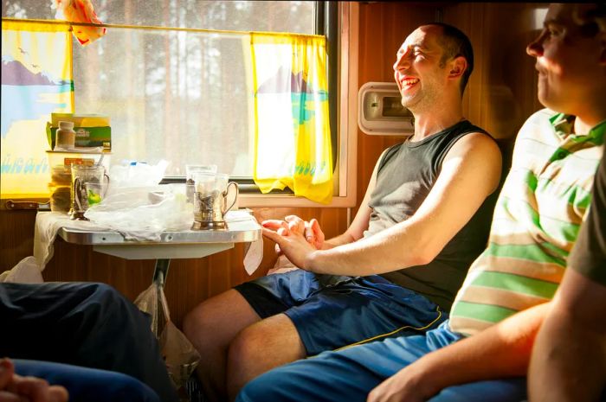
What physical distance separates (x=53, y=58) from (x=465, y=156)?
1.46 metres

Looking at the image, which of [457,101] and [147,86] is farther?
[147,86]

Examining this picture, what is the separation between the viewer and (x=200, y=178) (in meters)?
1.86

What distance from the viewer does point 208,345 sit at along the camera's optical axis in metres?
2.03

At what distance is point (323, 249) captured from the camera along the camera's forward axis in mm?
1989

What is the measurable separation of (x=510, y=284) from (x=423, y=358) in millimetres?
196

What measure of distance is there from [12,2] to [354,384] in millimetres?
1884

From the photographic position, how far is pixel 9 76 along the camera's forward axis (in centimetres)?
218

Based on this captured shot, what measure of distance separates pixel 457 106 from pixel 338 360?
992mm

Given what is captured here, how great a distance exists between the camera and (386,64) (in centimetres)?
255

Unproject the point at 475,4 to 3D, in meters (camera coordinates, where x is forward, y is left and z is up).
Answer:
(1.55, -0.42, 0.47)

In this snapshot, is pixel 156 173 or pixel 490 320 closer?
pixel 490 320

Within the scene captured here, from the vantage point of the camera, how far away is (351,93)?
2.53 metres

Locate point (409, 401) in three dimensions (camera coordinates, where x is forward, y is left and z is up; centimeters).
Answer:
(110, -18, -34)

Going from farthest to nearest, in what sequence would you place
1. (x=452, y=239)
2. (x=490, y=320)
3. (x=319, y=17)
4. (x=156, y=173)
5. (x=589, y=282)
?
1. (x=319, y=17)
2. (x=156, y=173)
3. (x=452, y=239)
4. (x=490, y=320)
5. (x=589, y=282)

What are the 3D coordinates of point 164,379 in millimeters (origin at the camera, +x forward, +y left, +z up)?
(1224, 265, -340)

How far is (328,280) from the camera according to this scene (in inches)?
76.7

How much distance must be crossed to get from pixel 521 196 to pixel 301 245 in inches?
31.5

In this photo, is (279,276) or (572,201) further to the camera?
(279,276)

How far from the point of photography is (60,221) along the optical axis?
1.87m

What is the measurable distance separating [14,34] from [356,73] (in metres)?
1.24

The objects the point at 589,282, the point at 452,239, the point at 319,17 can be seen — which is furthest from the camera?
the point at 319,17

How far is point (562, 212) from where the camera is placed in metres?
1.01
